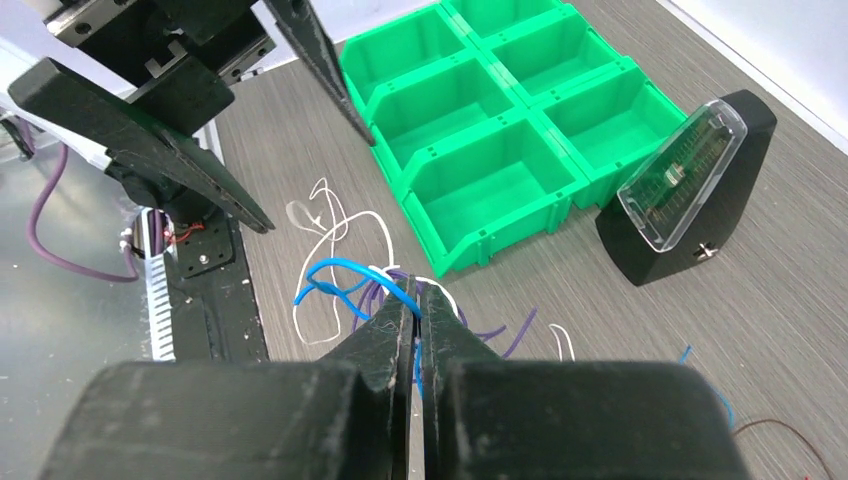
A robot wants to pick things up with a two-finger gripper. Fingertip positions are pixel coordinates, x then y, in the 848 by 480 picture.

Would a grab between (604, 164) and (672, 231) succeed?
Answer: No

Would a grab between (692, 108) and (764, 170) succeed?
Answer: Yes

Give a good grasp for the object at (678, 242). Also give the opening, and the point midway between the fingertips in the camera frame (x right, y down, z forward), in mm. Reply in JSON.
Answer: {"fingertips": [[673, 123], [775, 157]], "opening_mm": 75, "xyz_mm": [232, -80, 336]}

